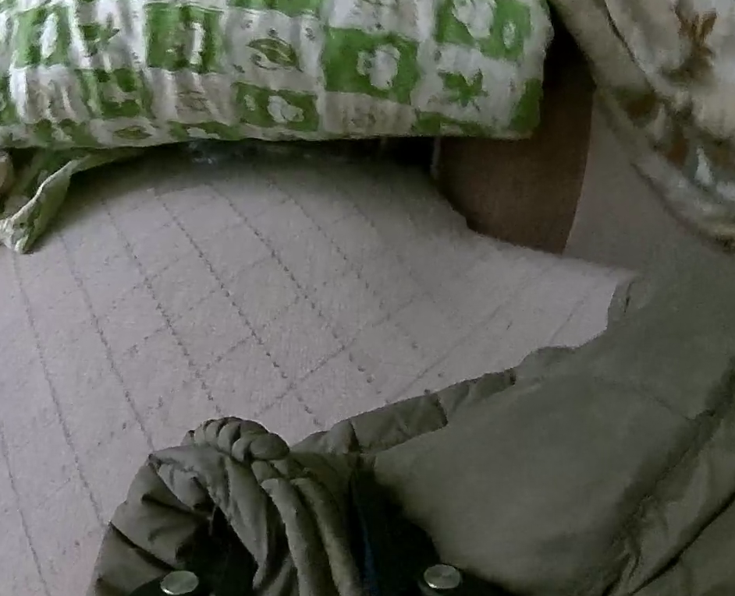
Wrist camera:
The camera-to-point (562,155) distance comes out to 12.7 inches.
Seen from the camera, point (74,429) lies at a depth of 6.9 inches.
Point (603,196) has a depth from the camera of 13.1 inches.
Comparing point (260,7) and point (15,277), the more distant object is point (15,277).
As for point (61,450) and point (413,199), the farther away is point (413,199).
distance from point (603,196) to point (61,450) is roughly 15.0 inches
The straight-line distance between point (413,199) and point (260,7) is 7.0 inches.
